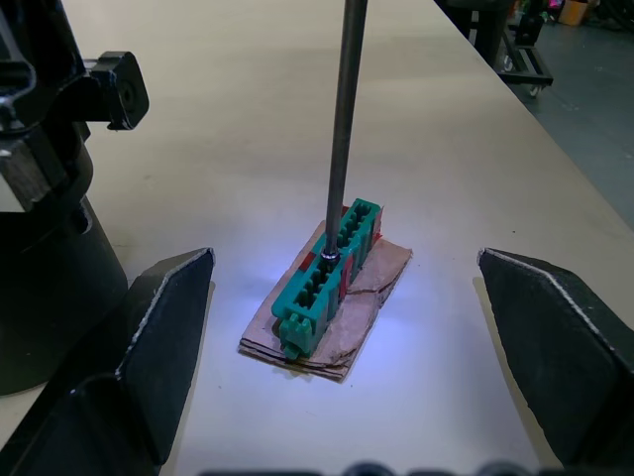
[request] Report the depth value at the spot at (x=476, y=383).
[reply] 9.0 cm
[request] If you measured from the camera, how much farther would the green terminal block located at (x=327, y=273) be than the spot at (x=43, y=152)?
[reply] 3.5 cm
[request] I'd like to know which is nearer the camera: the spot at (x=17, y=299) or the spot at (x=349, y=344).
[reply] The spot at (x=17, y=299)
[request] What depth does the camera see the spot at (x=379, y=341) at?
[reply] 9.8 cm
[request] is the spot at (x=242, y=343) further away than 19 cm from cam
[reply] No
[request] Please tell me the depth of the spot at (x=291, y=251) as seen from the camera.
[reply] 12.0 cm
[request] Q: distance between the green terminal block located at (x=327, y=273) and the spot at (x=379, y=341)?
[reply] 2.2 cm
